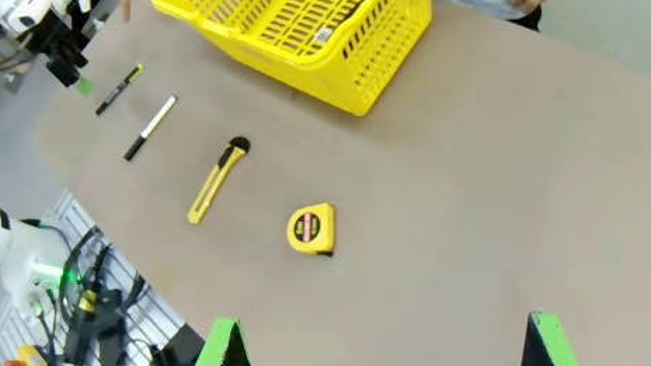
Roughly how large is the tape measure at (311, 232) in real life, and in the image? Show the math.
Real size: about 5.8 cm
Edges: (311, 206), (311, 253)
Apparent size = 253 - 206 = 47 px
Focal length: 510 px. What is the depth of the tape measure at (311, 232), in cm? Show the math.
Distance = focal length * real size / apparent size = 510 * 5.8 / 47 = 62.9 cm
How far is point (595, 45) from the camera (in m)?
1.688
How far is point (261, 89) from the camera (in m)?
0.768
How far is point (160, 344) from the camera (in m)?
0.794
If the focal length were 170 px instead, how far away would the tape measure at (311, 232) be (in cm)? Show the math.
Distance = focal length * real size / apparent size = 170 * 5.8 / 47 = 21.0 cm
